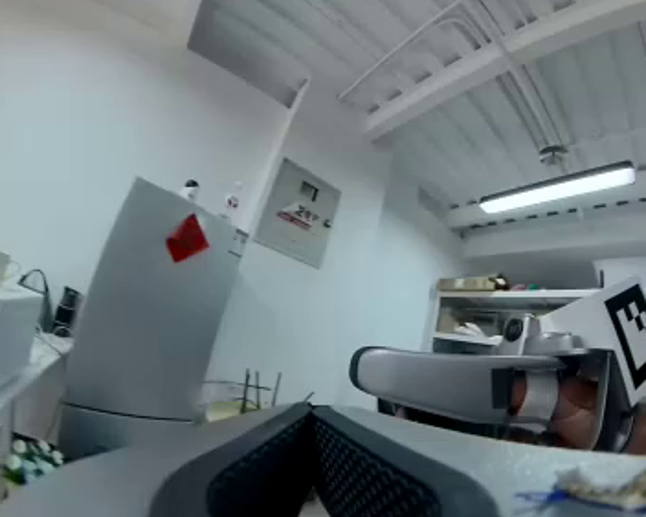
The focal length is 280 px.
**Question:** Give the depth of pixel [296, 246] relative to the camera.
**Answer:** Around 5.4 feet.

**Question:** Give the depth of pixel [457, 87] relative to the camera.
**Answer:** Around 4.5 feet.

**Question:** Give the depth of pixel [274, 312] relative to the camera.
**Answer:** Around 5.1 feet.

